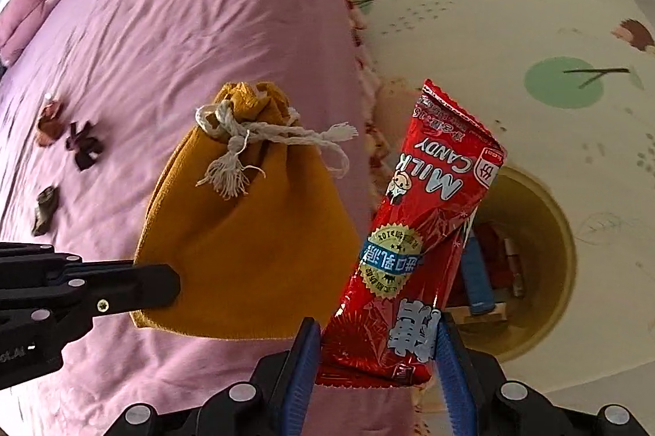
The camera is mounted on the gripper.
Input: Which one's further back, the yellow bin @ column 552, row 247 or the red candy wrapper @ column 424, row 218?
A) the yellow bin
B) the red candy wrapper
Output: A)
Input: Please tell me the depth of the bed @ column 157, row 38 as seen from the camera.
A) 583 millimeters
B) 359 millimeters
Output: B)
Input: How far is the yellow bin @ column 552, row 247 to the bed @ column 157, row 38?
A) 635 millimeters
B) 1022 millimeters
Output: A)
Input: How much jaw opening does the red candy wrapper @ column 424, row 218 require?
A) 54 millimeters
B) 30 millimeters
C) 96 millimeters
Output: B)
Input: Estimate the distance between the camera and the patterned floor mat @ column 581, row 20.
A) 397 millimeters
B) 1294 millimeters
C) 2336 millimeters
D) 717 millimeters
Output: D)
